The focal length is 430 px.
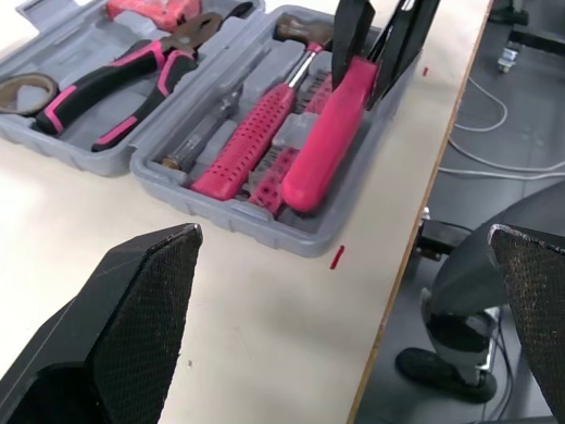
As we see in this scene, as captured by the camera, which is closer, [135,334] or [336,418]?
[135,334]

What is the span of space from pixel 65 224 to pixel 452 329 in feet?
1.733

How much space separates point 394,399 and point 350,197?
708 mm

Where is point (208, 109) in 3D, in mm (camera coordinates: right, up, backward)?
(-47, 65, -272)

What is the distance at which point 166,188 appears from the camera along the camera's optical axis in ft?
0.749

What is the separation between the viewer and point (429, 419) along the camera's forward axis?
790mm

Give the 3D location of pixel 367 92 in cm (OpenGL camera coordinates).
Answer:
(4.6, 6.4, -22.8)

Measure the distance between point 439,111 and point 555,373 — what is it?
250 millimetres

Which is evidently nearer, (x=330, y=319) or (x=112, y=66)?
(x=330, y=319)

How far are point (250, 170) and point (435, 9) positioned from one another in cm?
12.7

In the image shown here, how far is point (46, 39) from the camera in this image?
12.05 inches

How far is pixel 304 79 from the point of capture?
0.294 metres

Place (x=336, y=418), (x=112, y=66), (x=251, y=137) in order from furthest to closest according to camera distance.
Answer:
(x=112, y=66), (x=251, y=137), (x=336, y=418)

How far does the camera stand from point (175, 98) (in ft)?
0.901

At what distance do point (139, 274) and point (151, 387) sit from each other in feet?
0.067

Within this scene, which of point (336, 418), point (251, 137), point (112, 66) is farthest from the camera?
point (112, 66)

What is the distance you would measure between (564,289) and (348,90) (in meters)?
0.173

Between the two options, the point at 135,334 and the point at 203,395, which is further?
the point at 203,395

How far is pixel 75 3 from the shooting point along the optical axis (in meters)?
0.325

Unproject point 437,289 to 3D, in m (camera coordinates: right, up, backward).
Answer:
(0.212, -0.106, -0.577)

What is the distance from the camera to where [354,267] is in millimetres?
221

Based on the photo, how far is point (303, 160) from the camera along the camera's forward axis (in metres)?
0.215

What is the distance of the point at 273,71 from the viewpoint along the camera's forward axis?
29.4 centimetres
